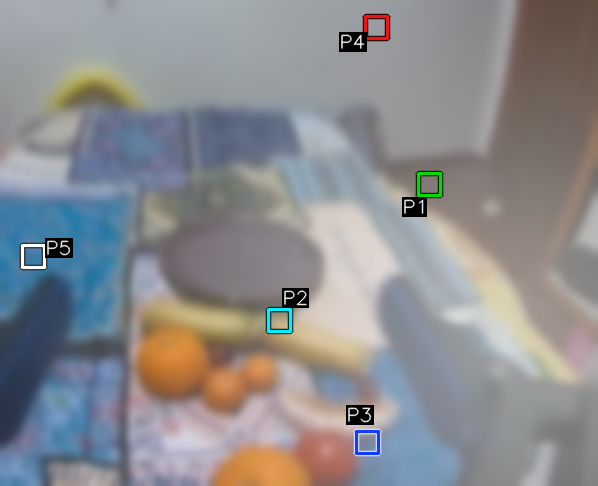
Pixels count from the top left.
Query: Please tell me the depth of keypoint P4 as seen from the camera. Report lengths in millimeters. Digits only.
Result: 1639
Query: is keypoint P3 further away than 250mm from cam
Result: yes
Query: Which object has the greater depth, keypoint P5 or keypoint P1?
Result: keypoint P1
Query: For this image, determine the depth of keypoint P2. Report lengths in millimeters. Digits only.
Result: 398
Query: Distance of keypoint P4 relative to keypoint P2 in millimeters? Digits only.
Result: 1627
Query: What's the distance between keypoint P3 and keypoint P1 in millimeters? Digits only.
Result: 1959
